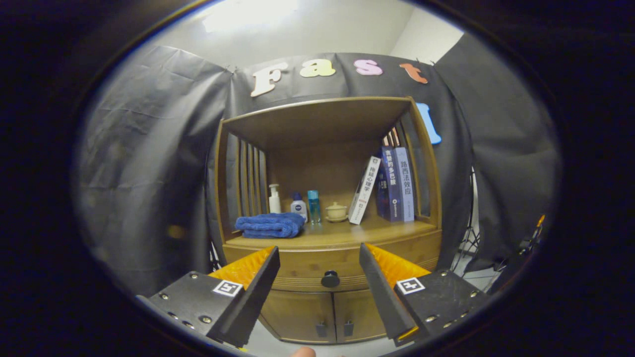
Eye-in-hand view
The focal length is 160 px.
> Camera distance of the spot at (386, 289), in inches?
2.6 in.
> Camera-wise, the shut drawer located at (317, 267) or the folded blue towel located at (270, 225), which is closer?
The shut drawer.
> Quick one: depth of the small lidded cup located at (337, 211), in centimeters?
57.7 cm.
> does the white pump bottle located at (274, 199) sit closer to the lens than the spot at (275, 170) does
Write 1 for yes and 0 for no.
1
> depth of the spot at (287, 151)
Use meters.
0.720 m.
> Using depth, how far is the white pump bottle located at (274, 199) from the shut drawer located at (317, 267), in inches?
15.2 in.
